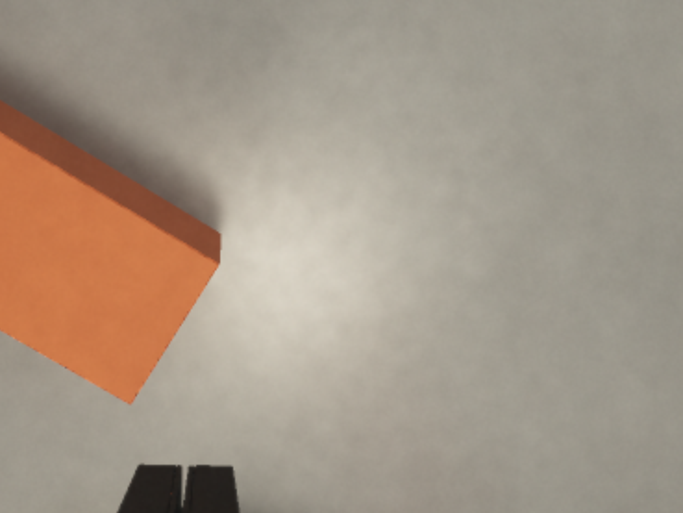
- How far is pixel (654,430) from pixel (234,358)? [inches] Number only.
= 4.6
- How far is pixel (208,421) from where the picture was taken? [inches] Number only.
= 11.1
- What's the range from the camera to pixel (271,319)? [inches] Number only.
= 10.9
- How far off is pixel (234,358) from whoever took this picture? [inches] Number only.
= 11.0
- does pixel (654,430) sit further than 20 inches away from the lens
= No
